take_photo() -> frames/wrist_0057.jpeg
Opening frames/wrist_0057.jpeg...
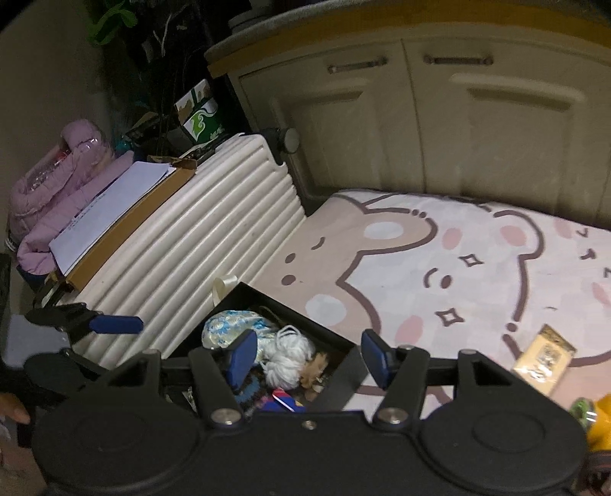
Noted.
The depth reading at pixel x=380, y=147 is 484 mm.
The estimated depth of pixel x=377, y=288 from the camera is 382 mm.
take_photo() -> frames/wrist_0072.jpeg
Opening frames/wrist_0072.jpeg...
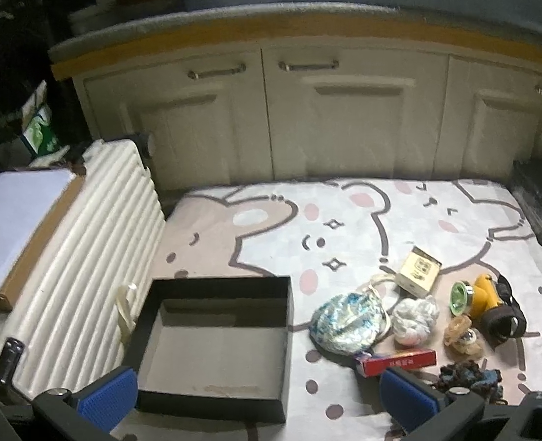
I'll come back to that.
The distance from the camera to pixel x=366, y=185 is 738 mm.
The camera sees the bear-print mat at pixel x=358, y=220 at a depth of 656 mm.
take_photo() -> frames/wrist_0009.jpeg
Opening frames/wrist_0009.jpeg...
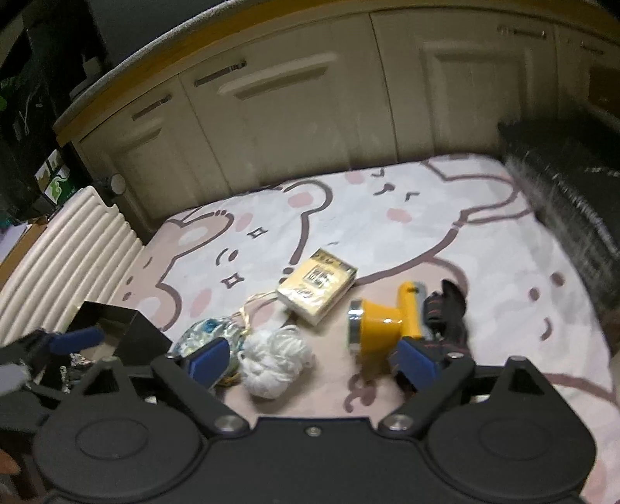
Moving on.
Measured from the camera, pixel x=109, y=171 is 550 mm away.
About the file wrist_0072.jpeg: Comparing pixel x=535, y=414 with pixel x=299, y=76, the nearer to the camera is pixel x=535, y=414.
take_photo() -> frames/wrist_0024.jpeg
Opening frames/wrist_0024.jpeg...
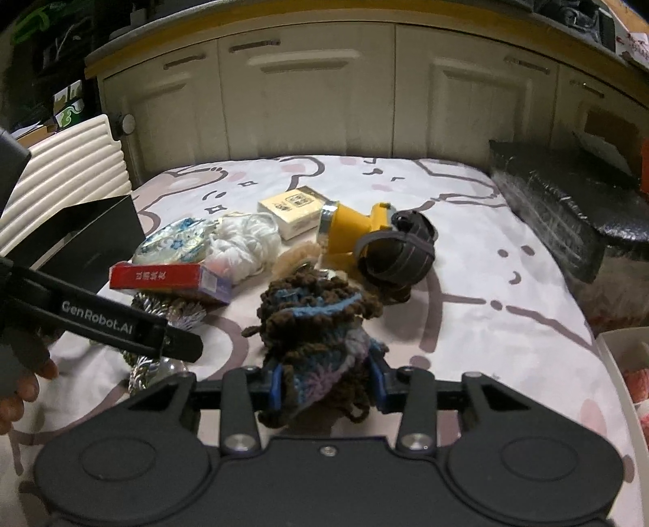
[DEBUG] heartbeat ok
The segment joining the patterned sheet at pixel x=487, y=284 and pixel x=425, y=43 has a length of 467 mm.
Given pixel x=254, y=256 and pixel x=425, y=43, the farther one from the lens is pixel x=425, y=43.
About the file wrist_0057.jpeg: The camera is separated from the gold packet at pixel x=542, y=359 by 204 mm.
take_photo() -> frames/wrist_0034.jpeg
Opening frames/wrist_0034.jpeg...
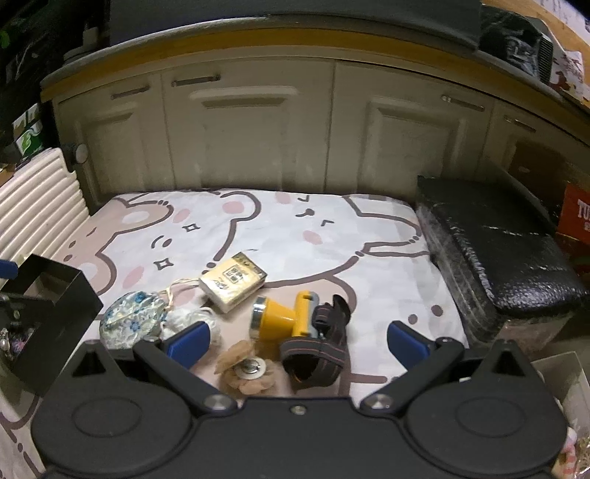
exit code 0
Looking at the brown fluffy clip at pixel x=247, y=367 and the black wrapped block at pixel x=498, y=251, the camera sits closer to the brown fluffy clip.
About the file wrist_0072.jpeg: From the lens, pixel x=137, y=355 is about 432 mm away.
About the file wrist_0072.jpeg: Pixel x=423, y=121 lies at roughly 686 mm from the camera.
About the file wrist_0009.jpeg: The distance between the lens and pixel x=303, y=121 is 468 mm.
